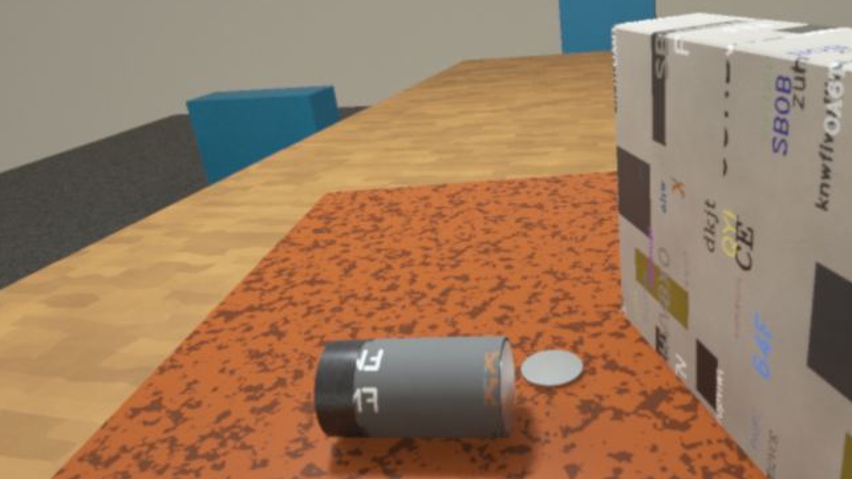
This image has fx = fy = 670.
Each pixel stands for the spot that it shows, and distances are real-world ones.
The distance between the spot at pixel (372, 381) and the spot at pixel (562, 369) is 3 in.
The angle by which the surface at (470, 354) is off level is 17 degrees.
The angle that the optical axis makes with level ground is 22 degrees.
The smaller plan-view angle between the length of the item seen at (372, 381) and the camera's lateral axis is 13 degrees.
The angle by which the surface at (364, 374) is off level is 40 degrees.
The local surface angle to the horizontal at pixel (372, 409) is 79 degrees.
